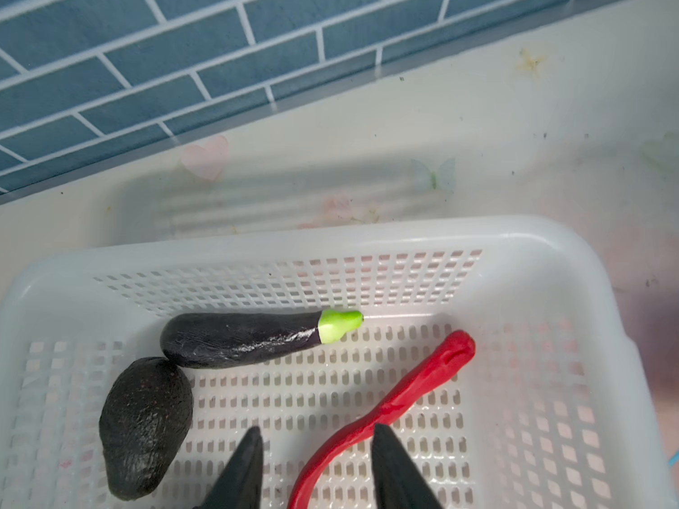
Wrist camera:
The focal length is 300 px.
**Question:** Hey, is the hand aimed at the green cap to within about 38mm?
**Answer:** No

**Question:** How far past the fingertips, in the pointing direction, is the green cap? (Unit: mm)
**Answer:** 131

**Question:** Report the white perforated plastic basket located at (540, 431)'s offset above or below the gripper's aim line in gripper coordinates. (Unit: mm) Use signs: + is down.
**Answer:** 69

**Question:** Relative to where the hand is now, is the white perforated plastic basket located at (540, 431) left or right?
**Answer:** right

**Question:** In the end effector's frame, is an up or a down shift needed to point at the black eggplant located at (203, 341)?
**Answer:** down

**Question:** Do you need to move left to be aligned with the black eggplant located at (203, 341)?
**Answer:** Yes

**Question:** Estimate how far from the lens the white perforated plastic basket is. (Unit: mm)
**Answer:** 172

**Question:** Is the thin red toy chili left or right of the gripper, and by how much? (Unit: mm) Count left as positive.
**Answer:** -92

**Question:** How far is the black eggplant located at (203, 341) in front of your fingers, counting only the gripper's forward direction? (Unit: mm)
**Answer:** 123

